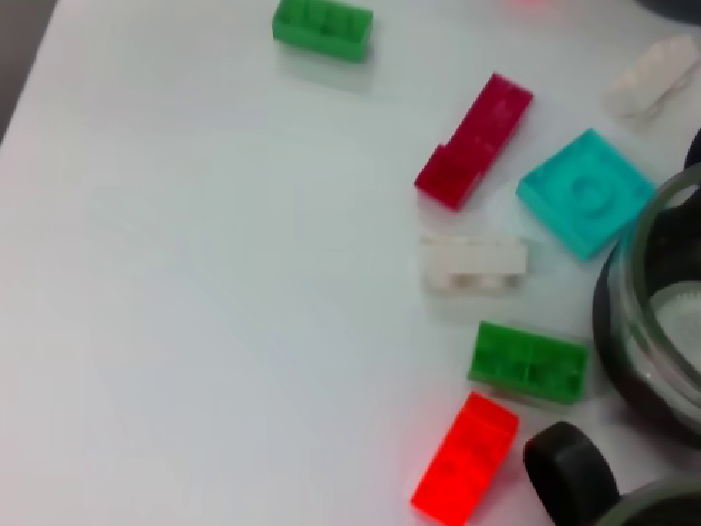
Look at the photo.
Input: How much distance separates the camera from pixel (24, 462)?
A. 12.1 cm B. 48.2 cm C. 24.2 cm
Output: C. 24.2 cm
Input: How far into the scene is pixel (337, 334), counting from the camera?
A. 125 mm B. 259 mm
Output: B. 259 mm
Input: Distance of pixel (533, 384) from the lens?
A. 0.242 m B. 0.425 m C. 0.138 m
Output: A. 0.242 m
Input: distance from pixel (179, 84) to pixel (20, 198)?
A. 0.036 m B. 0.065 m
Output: B. 0.065 m
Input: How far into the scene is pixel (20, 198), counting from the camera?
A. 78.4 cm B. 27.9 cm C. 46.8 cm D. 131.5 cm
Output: B. 27.9 cm
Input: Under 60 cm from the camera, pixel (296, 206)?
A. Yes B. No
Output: A. Yes
